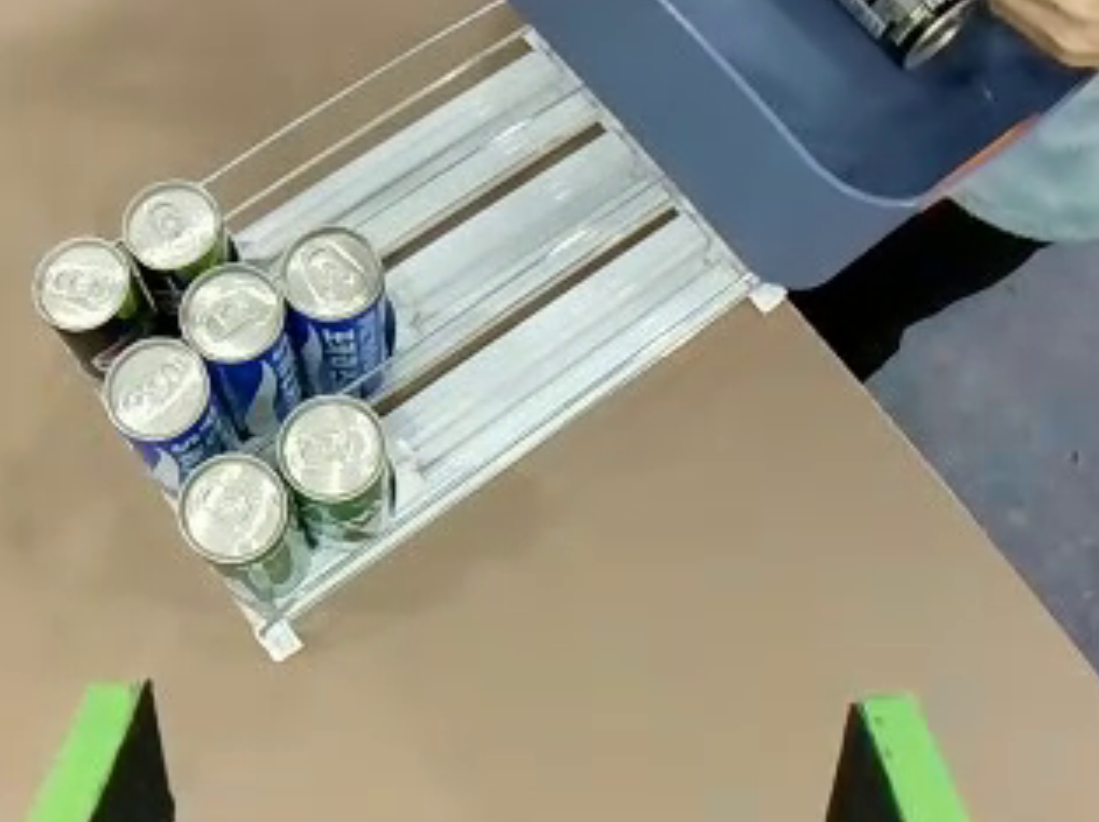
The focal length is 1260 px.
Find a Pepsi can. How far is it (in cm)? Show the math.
Location: (236, 306)
Opposite edges: (206, 370), (284, 329)
Span in the image = sqrt((284 - 206)^2 + (370 - 329)^2) = 88 px
Physical span: about 4.3 cm
Depth = focal length * physical span / span in the image = 1260 * 4.3 / 88 = 61.6 cm
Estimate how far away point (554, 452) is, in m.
0.735
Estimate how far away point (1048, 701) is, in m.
0.696
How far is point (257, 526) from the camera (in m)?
0.572
